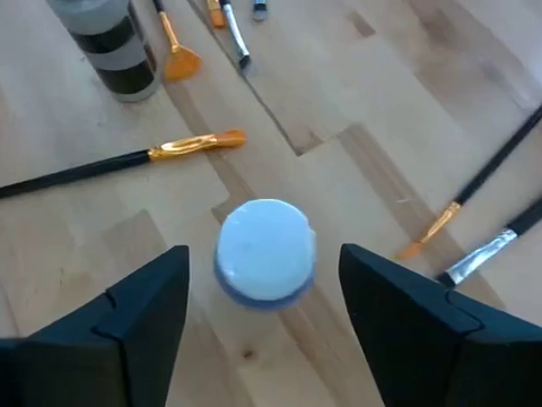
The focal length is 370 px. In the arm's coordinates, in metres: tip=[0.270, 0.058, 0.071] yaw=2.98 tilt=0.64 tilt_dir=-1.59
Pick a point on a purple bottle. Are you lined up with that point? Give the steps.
Purple bottle: at (264, 251)
Spot straight below the gripper: (273, 263)
Gap right in the picture ~ -0.001 m
Gap up in the picture ~ 0.001 m
Picture right, in the arm's axes = (cos(yaw), sin(yaw)) = (cos(2.98), sin(2.98)) = (-0.987, 0.161)
Picture up, in the arm's axes = (-sin(yaw), cos(yaw)) = (-0.161, -0.987)
Move = gap right * picture right + gap up * picture up = -0.001 * (-0.987, 0.161) + 0.001 * (-0.161, -0.987) = (0.001, -0.001) m
New position = tip + move = (0.270, 0.058) + (0.001, -0.001) = (0.271, 0.057) m
Distance to move = sqrt(0.001**2 + (-0.001)**2) = 0.001 m
Lined up (within 0.02 m)? 0.001 < 0.02, so yes
